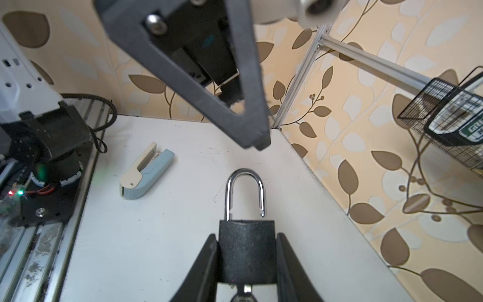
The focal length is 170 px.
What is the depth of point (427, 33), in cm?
45.6
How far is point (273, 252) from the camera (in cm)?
9.0
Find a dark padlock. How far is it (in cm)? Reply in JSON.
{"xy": [247, 257], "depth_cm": 8.7}
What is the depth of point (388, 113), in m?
0.524
